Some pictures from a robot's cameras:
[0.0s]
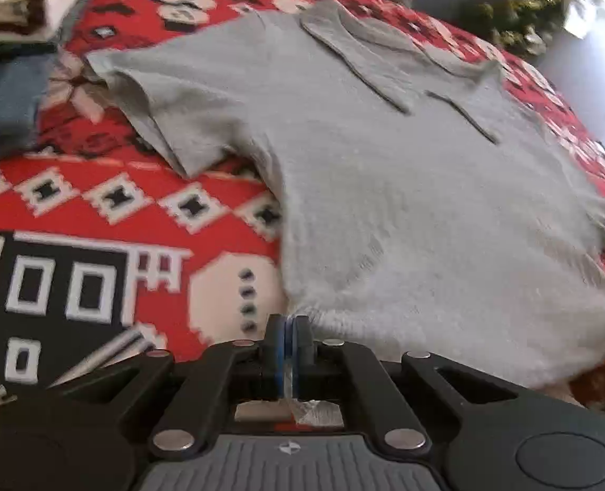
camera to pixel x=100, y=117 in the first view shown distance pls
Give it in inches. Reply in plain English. It's 8.8 inches away.
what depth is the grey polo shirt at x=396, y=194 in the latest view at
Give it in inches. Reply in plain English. Depth: 10.7 inches.
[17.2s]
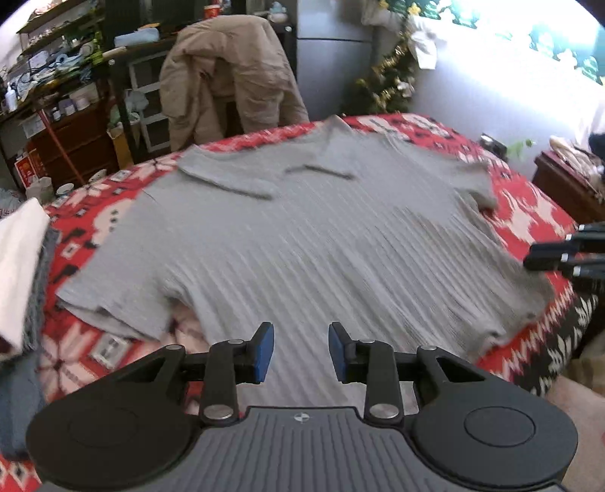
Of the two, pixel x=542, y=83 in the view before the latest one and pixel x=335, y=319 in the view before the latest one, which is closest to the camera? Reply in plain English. Pixel x=335, y=319 in the view before the latest one is the nearer one.
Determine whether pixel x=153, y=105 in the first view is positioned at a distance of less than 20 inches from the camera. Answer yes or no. yes
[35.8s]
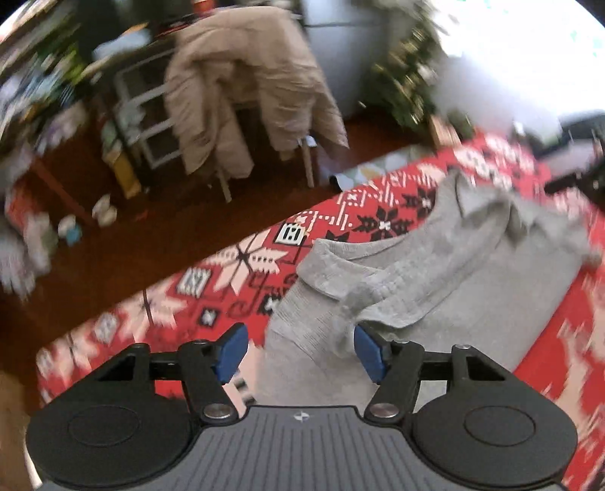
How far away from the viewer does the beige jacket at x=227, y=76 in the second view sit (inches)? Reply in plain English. Looks like 33.5 inches.
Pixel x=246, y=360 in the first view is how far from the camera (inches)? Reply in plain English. The camera is 4.0 inches from pixel x=246, y=360 in the first view.
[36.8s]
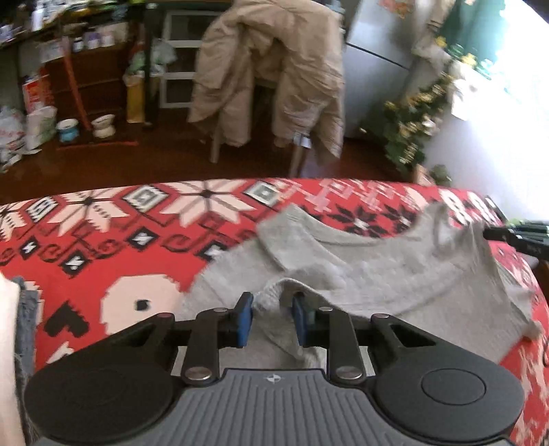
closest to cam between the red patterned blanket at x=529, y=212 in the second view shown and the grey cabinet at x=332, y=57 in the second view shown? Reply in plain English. the red patterned blanket
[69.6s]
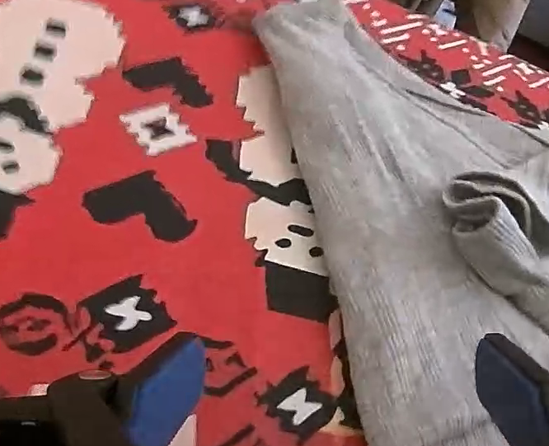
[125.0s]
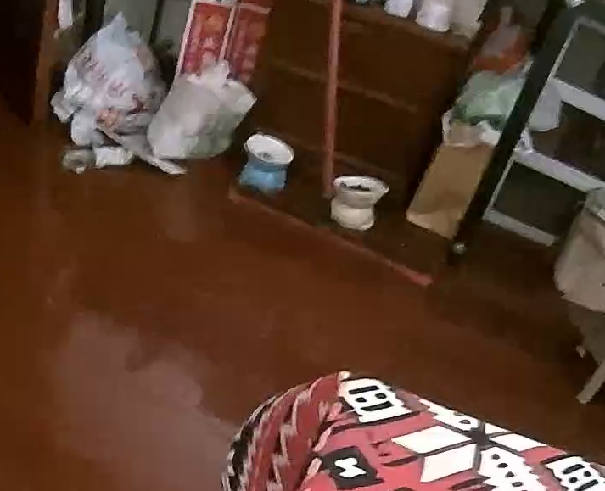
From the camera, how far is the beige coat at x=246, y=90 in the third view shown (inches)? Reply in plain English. About 30.5 inches from the camera.
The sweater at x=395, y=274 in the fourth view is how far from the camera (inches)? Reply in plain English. The depth is 9.3 inches.
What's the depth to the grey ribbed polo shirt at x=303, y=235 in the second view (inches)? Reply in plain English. Roughly 11.0 inches from the viewpoint.
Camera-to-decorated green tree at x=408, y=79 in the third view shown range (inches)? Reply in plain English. It's about 44.3 inches away.
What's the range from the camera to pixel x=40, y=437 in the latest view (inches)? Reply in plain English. Close to 34.9 inches.
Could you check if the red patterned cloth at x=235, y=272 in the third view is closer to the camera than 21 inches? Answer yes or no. yes
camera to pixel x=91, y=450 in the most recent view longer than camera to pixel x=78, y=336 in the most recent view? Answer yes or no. no
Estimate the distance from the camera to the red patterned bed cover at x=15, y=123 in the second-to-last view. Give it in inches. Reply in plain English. Close to 9.4 inches.
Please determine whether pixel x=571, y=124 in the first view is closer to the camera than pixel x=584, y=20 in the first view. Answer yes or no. yes
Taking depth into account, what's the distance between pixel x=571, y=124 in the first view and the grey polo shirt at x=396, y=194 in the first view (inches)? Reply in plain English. Straight line: 20.2 inches.
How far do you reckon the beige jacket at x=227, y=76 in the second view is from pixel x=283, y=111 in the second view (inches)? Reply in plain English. 11.4 inches
